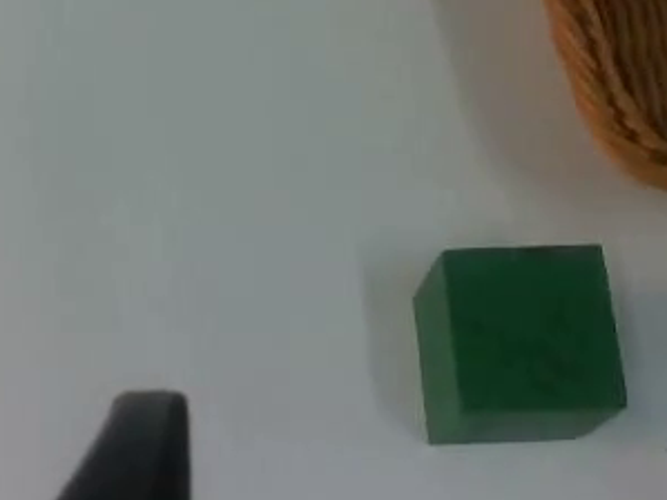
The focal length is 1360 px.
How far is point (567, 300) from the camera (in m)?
0.40
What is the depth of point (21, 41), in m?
0.48
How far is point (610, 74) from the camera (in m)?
0.41
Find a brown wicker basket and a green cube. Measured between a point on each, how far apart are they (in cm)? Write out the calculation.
Brown wicker basket: at (576, 41), depth ≈ 41.7 cm
Green cube: at (520, 342), depth ≈ 39.2 cm
Difference in the image plane ≈ 9.0 cm
Depth difference = 41.7 - 39.2 = 2.5 cm
Straight-line distance = √(difference in the image plane² + depth difference²) = √(9.0² + 2.5²) = 9.3 cm
